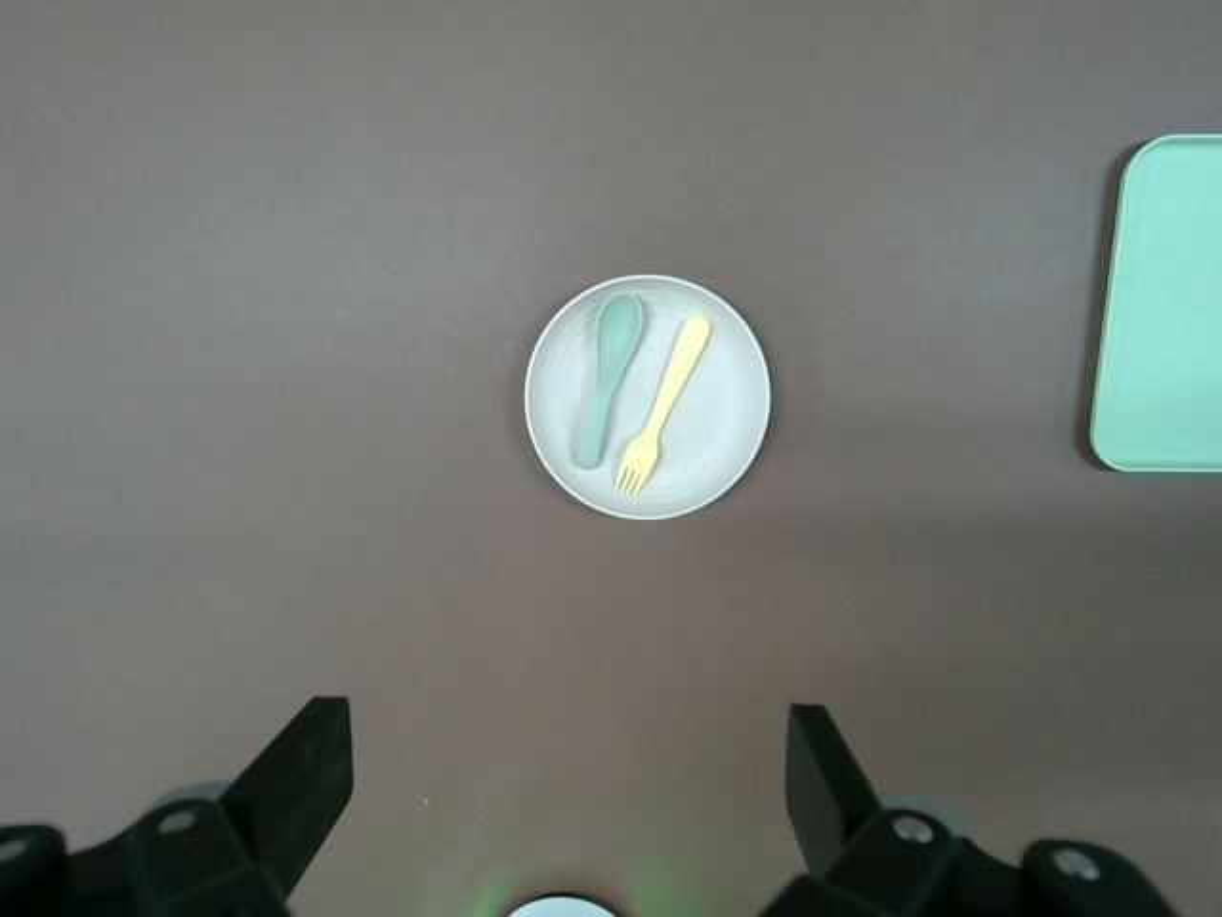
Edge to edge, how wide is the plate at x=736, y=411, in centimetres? 20.3 cm
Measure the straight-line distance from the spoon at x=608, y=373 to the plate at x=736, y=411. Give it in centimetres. 11.2 cm
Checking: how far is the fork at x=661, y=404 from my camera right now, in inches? 24.3 in
